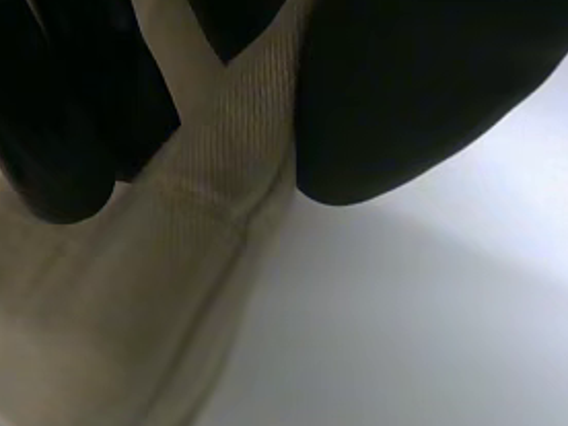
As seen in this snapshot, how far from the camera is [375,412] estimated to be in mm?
189

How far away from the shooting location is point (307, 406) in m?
0.19

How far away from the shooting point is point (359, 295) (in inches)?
7.91

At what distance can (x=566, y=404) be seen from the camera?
186mm

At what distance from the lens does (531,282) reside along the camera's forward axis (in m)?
0.20

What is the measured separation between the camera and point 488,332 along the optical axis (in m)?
0.20

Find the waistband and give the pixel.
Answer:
(200,173)

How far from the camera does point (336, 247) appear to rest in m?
0.21

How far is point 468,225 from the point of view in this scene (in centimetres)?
20.6
